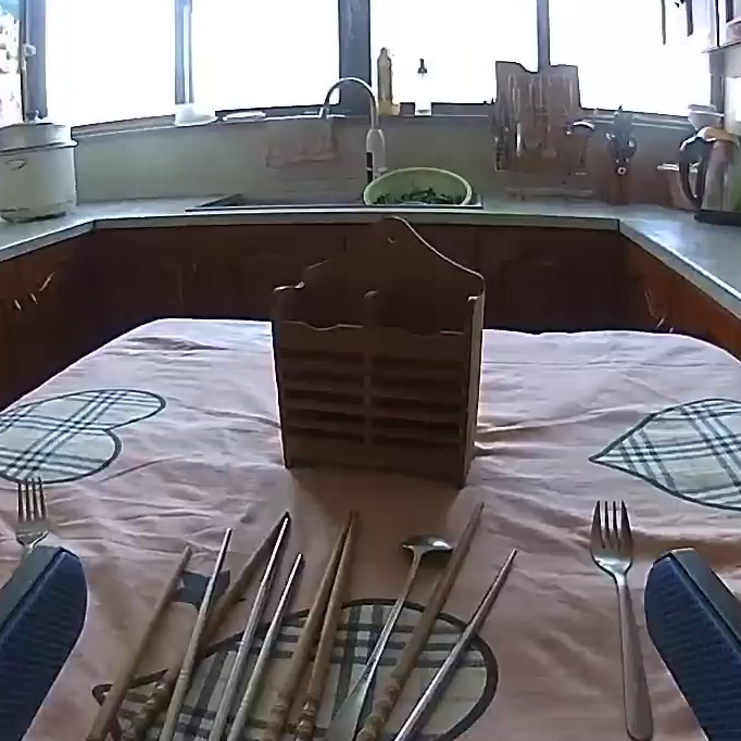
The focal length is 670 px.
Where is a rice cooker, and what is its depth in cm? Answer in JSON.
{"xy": [32, 152], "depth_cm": 167.4}
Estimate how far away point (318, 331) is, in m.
0.454
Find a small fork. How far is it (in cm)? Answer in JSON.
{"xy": [611, 540], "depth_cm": 38.0}
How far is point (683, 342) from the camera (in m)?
0.732
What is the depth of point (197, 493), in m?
0.451
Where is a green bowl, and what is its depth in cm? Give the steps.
Location: (400, 187)
Opposite edges: (366, 186), (471, 186)
Apparent span = 471 - 366 = 105 px
Real span ≈ 28.8 cm
Distance = focal length * real span / apparent span = 670 * 28.8 / 105 = 183.8 cm
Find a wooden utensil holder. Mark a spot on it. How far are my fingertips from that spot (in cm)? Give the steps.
Where the fingertips would meet: at (367, 539), depth ≈ 12.9 cm
Wooden utensil holder: at (376, 339), depth ≈ 44.5 cm
Ahead = object depth - fingertip depth = 44.5 - 12.9 = 31.6 cm
Right of the fingertips ≈ 0.8 cm
Down from the fingertips ≈ -4.7 cm
Distance = sqrt(ahead^2 + right^2 + down^2) = sqrt(31.6^2 + 0.8^2 + (-4.7)^2) = 32.0 cm
